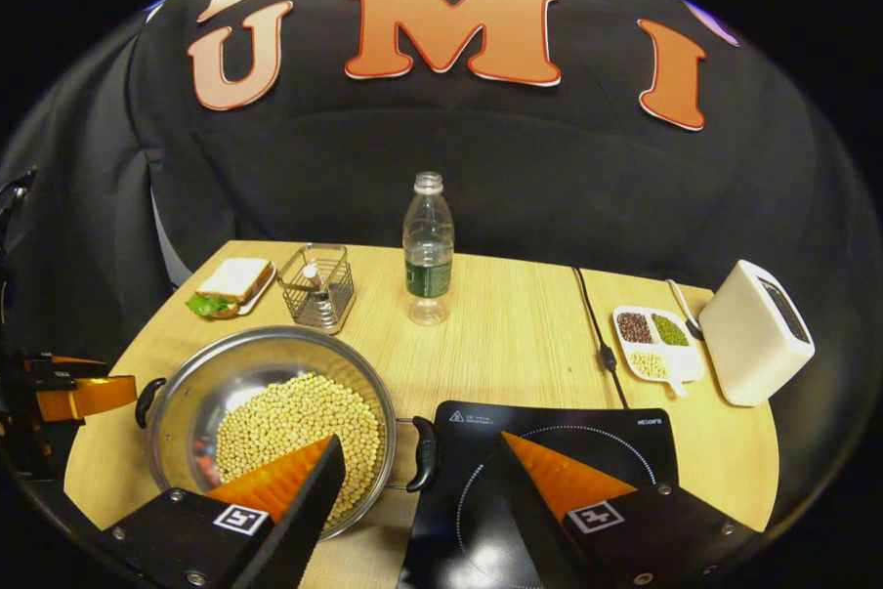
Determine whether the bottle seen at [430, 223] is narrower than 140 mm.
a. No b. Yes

b

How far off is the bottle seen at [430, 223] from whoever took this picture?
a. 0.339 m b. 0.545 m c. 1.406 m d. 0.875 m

a

